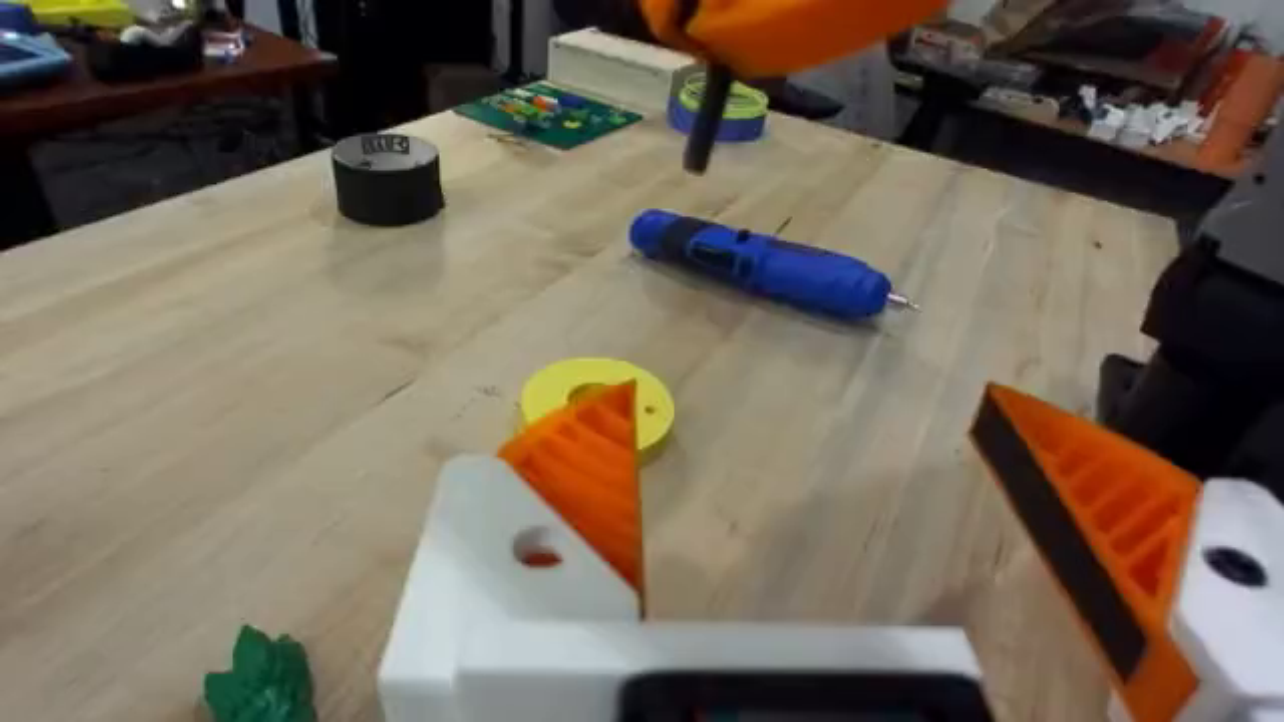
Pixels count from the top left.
Input: Determine the physical width of the black tape roll at x=386, y=163. Give it in cm.
Output: 8.1 centimeters.
Input: Determine the physical width of the screwdriver at x=817, y=279. Give it in cm.
Output: 4.3 centimeters.
Input: How big is the screwdriver at x=817, y=279 along its longest side in cm?
Output: 23.8 centimeters.
Input: What's the distance to the screwdriver at x=817, y=279 from the camera position in cm?
Output: 54.1 centimeters.
